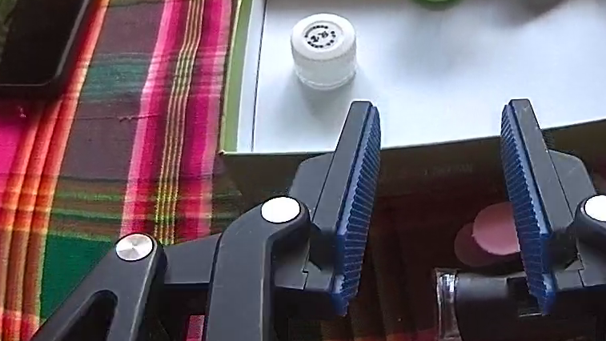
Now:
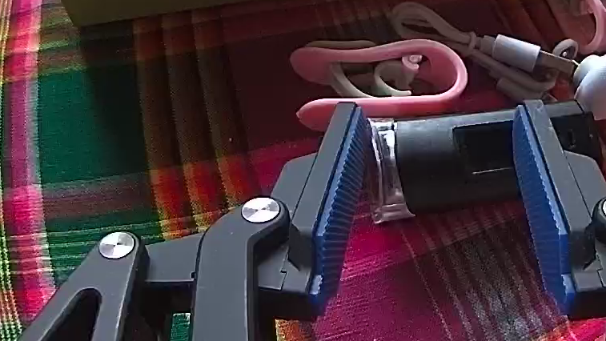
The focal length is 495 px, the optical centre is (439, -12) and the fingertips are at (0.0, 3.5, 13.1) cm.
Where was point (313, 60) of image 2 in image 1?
[476, 247]
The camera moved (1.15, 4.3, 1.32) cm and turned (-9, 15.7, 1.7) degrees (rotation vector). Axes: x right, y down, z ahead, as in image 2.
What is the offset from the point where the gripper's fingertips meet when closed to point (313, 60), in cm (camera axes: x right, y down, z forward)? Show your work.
Same point in image 1: (476, 247)
Lens distortion: too large to triangulate
Depth by eye ~ 13.6 cm
Right of the camera = (x - centre x) * depth / focal length = (313 - 439) * 13.6 / 495 = -3.5 cm
Down from the camera = (y - centre y) * depth / focal length = (60 - (-12)) * 13.6 / 495 = 2.0 cm
From the fingertips = (right, down, depth) - fingertips = (-3.5, 2.0, 13.6) - (0.0, 3.5, 13.1) = (-3.5, -1.5, 0.5) cm
Between the fingers? maybe
